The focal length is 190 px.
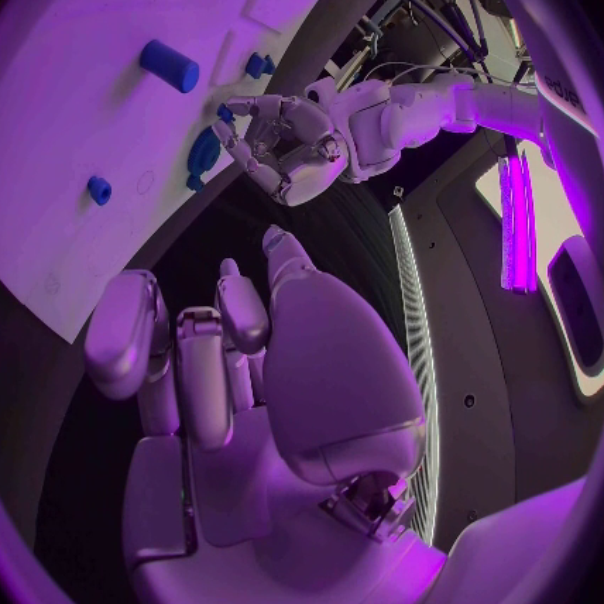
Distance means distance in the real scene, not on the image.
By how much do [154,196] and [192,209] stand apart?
17.6cm

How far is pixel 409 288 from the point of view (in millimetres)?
2125

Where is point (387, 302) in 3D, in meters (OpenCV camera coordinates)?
(0.824, 0.010, 1.743)

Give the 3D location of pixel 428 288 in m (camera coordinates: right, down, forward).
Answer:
(1.468, -0.110, 1.946)

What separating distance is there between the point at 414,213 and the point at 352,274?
1.972 metres

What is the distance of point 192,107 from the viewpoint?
131 mm

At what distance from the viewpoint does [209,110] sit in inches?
6.34

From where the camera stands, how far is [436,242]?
6.720 ft

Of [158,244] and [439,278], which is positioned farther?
[439,278]

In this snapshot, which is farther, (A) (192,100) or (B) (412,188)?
(B) (412,188)

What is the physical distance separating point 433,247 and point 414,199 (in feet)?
3.187

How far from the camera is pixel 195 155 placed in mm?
184

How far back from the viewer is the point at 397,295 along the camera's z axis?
2.013m

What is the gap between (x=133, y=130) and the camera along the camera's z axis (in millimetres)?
82

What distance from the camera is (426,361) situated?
1.606 m

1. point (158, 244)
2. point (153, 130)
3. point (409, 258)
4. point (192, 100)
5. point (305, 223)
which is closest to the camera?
point (153, 130)

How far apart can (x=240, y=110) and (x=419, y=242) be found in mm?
2740

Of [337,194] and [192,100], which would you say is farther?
[337,194]

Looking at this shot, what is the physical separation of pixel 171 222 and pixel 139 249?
85 mm

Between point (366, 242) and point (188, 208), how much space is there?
1.774m

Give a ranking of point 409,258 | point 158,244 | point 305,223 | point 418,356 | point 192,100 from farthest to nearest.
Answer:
1. point 409,258
2. point 418,356
3. point 305,223
4. point 158,244
5. point 192,100

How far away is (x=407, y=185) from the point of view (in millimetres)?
2684

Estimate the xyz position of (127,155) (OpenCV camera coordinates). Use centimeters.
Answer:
(-13.5, -9.2, 9.1)
